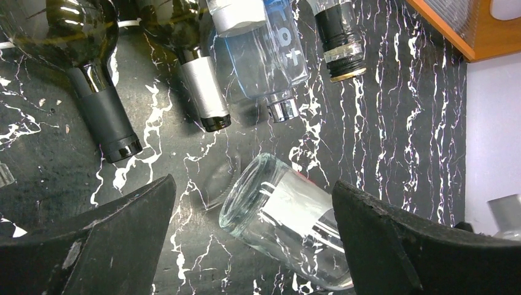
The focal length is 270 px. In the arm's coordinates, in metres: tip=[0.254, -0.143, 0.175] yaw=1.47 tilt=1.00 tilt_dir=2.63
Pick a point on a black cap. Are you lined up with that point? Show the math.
Black cap: at (215, 123)
Spot straight below the gripper: (174, 166)
Gap right in the image ≈ 0.025 m
Gap up in the image ≈ 0.044 m
Image right, in the arm's axes = (cos(yaw), sin(yaw)) = (cos(1.47), sin(1.47)) = (0.101, 0.995)
Image up, in the arm's axes = (-sin(yaw), cos(yaw)) = (-0.995, 0.101)
Move = gap right × image right + gap up × image up = 0.025 × (0.101, 0.995) + 0.044 × (-0.995, 0.101) = (-0.041, 0.029) m
Target = tip + move = (0.254, -0.143) + (-0.041, 0.029) = (0.213, -0.114) m
Length of the move = √((-0.041)² + 0.029²) = 0.050 m
Lined up (within 0.02 m)? 0.050 ≥ 0.02, so no
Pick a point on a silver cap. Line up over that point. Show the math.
Silver cap: at (282, 109)
Spot straight below the gripper: (174, 166)
Gap right in the image ≈ 0.101 m
Gap up in the image ≈ 0.063 m
Image right, in the arm's axes = (cos(yaw), sin(yaw)) = (cos(1.47), sin(1.47)) = (0.101, 0.995)
Image up, in the arm's axes = (-sin(yaw), cos(yaw)) = (-0.995, 0.101)
Move = gap right × image right + gap up × image up = 0.101 × (0.101, 0.995) + 0.063 × (-0.995, 0.101) = (-0.052, 0.107) m
Target = tip + move = (0.254, -0.143) + (-0.052, 0.107) = (0.202, -0.036) m
Length of the move = √((-0.052)² + 0.107²) = 0.119 m
Lined up to begin with (within 0.02 m)? 0.119 ≥ 0.02, so no
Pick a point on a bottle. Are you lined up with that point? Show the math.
Bottle: at (62, 31)
Spot straight below the gripper: (174, 166)
Gap right in the image ≈ -0.096 m
Gap up in the image ≈ 0.100 m
Image right, in the arm's axes = (cos(yaw), sin(yaw)) = (cos(1.47), sin(1.47)) = (0.101, 0.995)
Image up, in the arm's axes = (-sin(yaw), cos(yaw)) = (-0.995, 0.101)
Move = gap right × image right + gap up × image up = -0.096 × (0.101, 0.995) + 0.100 × (-0.995, 0.101) = (-0.109, -0.085) m
Target = tip + move = (0.254, -0.143) + (-0.109, -0.085) = (0.145, -0.228) m
Length of the move = √((-0.109)² + (-0.085)²) = 0.138 m
Lined up (within 0.02 m)? 0.138 ≥ 0.02, so no
